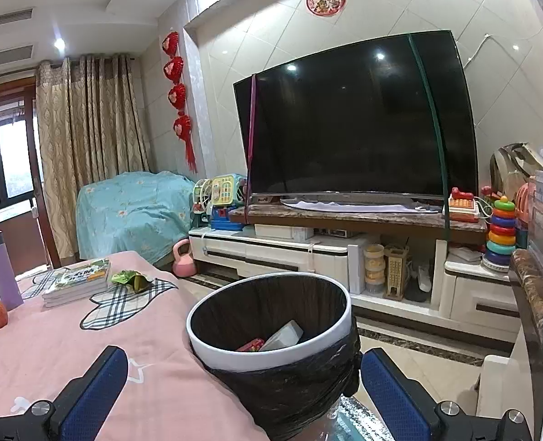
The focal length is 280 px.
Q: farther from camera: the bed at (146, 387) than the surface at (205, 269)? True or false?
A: False.
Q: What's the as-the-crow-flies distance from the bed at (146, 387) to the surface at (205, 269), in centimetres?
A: 172.4 centimetres
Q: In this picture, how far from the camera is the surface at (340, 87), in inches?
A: Roughly 45.6 inches.
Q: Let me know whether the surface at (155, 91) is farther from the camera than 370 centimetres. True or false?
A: False.
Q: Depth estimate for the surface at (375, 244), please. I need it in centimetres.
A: The depth is 113.5 centimetres.
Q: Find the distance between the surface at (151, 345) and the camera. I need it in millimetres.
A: I'd estimate 298 millimetres.
